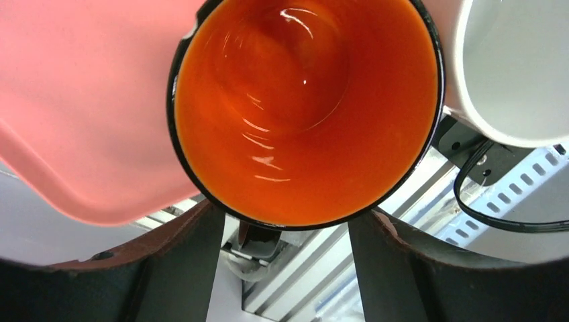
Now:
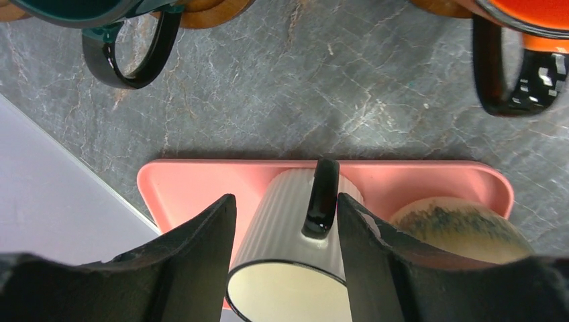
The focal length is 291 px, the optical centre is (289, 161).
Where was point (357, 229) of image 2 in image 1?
on the gripper
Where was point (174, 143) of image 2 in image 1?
out of view
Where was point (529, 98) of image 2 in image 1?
moved
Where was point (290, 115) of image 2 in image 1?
out of view
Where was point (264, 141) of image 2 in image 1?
out of view
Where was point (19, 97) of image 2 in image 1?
out of view
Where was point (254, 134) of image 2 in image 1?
out of view
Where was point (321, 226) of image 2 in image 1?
moved
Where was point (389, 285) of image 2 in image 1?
on the gripper
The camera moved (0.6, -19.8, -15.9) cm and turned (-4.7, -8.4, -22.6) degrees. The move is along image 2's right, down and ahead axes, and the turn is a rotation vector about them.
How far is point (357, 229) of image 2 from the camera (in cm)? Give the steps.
Match in image 1: it moves with the camera, so can't triangulate
Estimated depth ≈ 10.2 cm
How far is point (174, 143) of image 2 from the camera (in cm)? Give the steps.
Match in image 1: out of view, so can't triangulate
Estimated depth ≈ 25.2 cm
